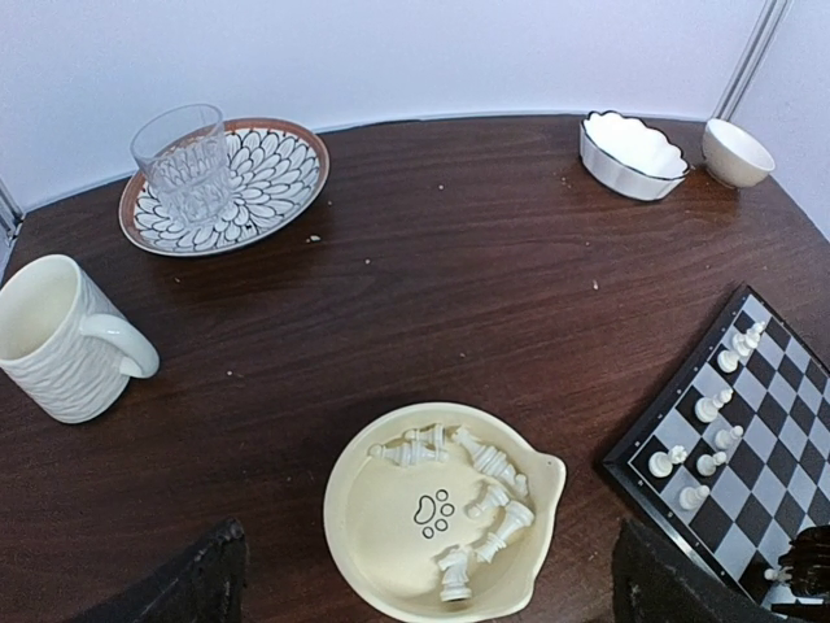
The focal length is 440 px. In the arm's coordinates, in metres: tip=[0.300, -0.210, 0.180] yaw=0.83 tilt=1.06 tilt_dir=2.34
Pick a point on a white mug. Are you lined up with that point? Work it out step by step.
White mug: at (70, 349)
Where the gripper would land if lowered vertically: (403, 579)
Error right in the image ≈ -0.221 m
Error up in the image ≈ 0.100 m
Image right, in the arm's axes = (cos(yaw), sin(yaw)) = (cos(0.83), sin(0.83)) = (0.675, 0.738)
Image up, in the arm's axes = (-sin(yaw), cos(yaw)) = (-0.738, 0.675)
Move = error right × image right + error up × image up = -0.221 × (0.675, 0.738) + 0.100 × (-0.738, 0.675) = (-0.223, -0.096) m
New position = tip + move = (0.300, -0.210) + (-0.223, -0.096) = (0.077, -0.306) m
Distance to move = √((-0.223)² + (-0.096)²) = 0.243 m
Lined up (within 0.02 m)? 0.243 ≥ 0.02, so no
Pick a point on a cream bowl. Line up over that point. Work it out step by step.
Cream bowl: at (387, 535)
Where the gripper would land if lowered vertically: (403, 579)
Error right in the image ≈ -0.011 m
Error up in the image ≈ 0.027 m
Image right, in the arm's axes = (cos(yaw), sin(yaw)) = (cos(0.83), sin(0.83)) = (0.675, 0.738)
Image up, in the arm's axes = (-sin(yaw), cos(yaw)) = (-0.738, 0.675)
Move = error right × image right + error up × image up = -0.011 × (0.675, 0.738) + 0.027 × (-0.738, 0.675) = (-0.027, 0.010) m
New position = tip + move = (0.300, -0.210) + (-0.027, 0.010) = (0.273, -0.200) m
Distance to move = √((-0.027)² + 0.010²) = 0.029 m
Lined up before the move (within 0.02 m)? 0.029 ≥ 0.02, so no
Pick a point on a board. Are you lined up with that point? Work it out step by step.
Board: at (770, 489)
Where the gripper would land if lowered vertically: (403, 579)
Error right in the image ≈ 0.281 m
Error up in the image ≈ 0.033 m
Image right, in the arm's axes = (cos(yaw), sin(yaw)) = (cos(0.83), sin(0.83)) = (0.675, 0.738)
Image up, in the arm's axes = (-sin(yaw), cos(yaw)) = (-0.738, 0.675)
Move = error right × image right + error up × image up = 0.281 × (0.675, 0.738) + 0.033 × (-0.738, 0.675) = (0.165, 0.230) m
New position = tip + move = (0.300, -0.210) + (0.165, 0.230) = (0.465, 0.020) m
Distance to move = √(0.165² + 0.230²) = 0.283 m
Lined up (within 0.02 m)? 0.283 ≥ 0.02, so no
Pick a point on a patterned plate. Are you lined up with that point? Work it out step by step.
Patterned plate: at (278, 158)
Where the gripper would land if lowered vertically: (403, 579)
Error right in the image ≈ -0.146 m
Error up in the image ≈ 0.368 m
Image right, in the arm's axes = (cos(yaw), sin(yaw)) = (cos(0.83), sin(0.83)) = (0.675, 0.738)
Image up, in the arm's axes = (-sin(yaw), cos(yaw)) = (-0.738, 0.675)
Move = error right × image right + error up × image up = -0.146 × (0.675, 0.738) + 0.368 × (-0.738, 0.675) = (-0.370, 0.141) m
New position = tip + move = (0.300, -0.210) + (-0.370, 0.141) = (-0.070, -0.069) m
Distance to move = √((-0.370)² + 0.141²) = 0.396 m
Lined up (within 0.02 m)? 0.396 ≥ 0.02, so no
